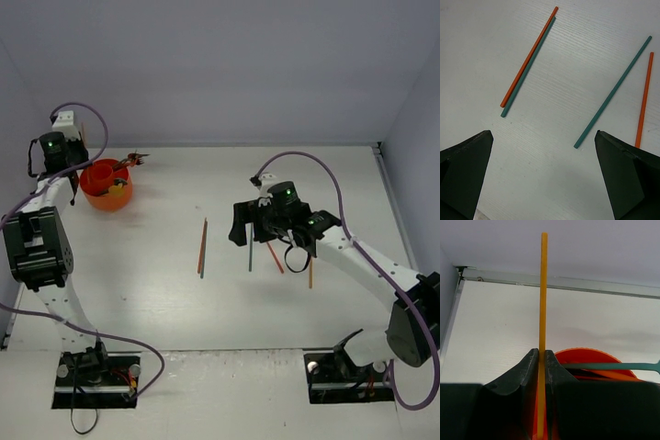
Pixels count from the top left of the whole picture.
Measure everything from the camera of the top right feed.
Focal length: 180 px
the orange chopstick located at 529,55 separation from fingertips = 7.4 in
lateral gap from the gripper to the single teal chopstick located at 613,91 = 3.9 in right
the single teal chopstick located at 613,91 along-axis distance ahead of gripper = 4.2 in
